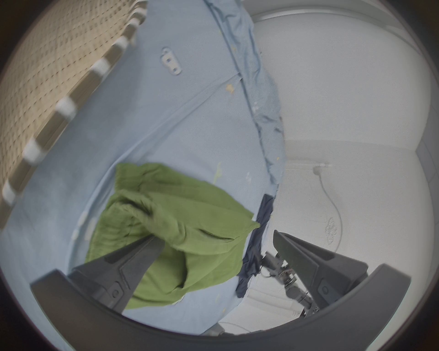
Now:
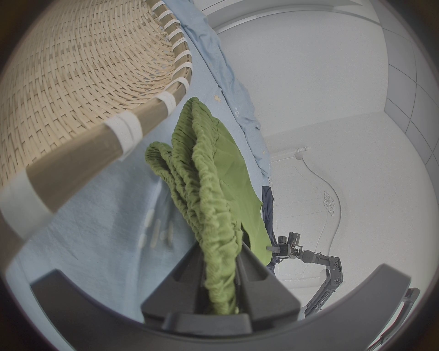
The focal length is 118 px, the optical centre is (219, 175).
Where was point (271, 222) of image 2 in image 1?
[261, 234]
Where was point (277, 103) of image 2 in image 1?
[309, 108]
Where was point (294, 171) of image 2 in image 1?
[306, 185]
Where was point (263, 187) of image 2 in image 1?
[266, 195]
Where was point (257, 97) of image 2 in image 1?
[289, 97]
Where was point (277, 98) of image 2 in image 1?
[310, 103]
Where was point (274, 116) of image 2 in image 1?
[303, 121]
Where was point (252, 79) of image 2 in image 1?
[288, 76]
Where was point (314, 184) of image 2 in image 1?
[323, 206]
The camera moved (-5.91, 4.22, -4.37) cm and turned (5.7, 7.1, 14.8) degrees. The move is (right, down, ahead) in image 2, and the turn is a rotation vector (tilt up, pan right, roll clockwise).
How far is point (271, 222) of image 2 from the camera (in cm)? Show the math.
Match in image 1: (261, 234)
Lens distortion: too large to triangulate
Estimated depth ≈ 61.0 cm
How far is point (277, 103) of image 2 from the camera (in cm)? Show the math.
Match in image 1: (309, 108)
Lens distortion: too large to triangulate
Estimated depth ≈ 132.9 cm
